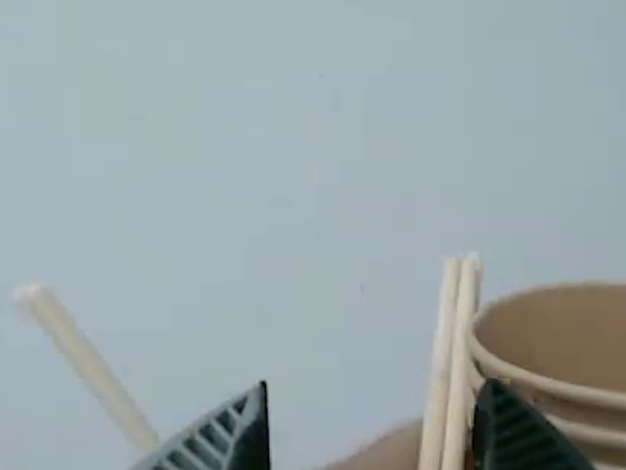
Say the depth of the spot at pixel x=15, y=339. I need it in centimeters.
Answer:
41.3 cm
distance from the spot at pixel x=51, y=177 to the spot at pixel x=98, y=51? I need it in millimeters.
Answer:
75 mm
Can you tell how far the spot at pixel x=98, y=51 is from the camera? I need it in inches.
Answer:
15.3 in
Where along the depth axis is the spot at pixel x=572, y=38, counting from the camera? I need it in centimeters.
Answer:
38.5 cm
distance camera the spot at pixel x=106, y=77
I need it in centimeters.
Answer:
39.0 cm
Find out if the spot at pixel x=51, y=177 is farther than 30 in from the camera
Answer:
Nope
